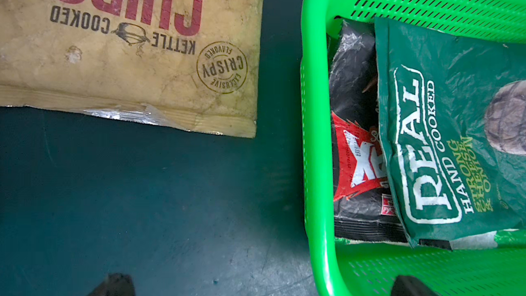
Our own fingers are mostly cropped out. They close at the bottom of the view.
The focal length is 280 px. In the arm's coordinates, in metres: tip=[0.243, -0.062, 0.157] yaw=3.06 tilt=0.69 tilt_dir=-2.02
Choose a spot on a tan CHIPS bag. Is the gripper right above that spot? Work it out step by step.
Tan CHIPS bag: pixel (121, 14)
Where the gripper would land: (215, 229)
Offset right in the picture ≈ -0.080 m
Offset up in the picture ≈ 0.161 m
Picture right, in the arm's axes = (cos(yaw), sin(yaw)) = (cos(3.06), sin(3.06)) = (-0.997, 0.082)
Picture up, in the arm's axes = (-sin(yaw), cos(yaw)) = (-0.082, -0.997)
Move = offset right × picture right + offset up × picture up = -0.080 × (-0.997, 0.082) + 0.161 × (-0.082, -0.997) = (0.067, -0.167) m
Target = tip + move = (0.243, -0.062) + (0.067, -0.167) = (0.310, -0.229) m
Length of the move = √(0.067² + (-0.167)²) = 0.180 m
Lined up (within 0.02 m)? 0.180 ≥ 0.02, so no
